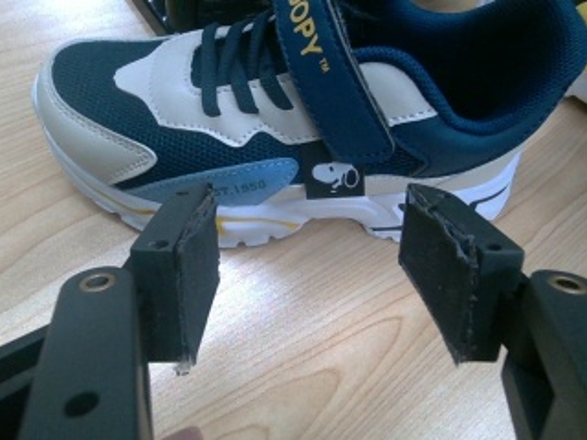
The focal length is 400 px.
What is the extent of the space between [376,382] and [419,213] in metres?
0.099

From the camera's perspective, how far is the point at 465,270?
81mm

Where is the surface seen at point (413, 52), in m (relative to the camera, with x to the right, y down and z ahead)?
(0.048, -0.068, 0.161)

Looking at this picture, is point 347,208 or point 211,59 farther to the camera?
point 347,208

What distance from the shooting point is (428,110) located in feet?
0.445

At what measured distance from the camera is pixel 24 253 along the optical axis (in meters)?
0.163

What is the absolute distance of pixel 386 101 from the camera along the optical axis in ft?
0.446

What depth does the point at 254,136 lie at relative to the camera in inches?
5.63

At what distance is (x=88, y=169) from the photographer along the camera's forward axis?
155mm

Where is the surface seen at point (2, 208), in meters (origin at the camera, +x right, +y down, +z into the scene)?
(-0.127, -0.005, 0.170)

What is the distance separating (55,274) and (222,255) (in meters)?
0.069

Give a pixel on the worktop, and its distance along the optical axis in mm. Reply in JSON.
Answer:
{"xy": [6, 74], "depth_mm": 201}

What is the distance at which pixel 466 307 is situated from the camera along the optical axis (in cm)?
8.1

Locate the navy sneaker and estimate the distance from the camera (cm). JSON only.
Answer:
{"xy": [281, 101], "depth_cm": 13.8}

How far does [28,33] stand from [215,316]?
190 millimetres

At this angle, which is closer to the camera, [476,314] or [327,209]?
[476,314]

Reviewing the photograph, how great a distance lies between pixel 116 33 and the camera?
0.749 ft

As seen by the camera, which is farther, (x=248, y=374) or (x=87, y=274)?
(x=248, y=374)

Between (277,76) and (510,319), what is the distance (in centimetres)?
10.4
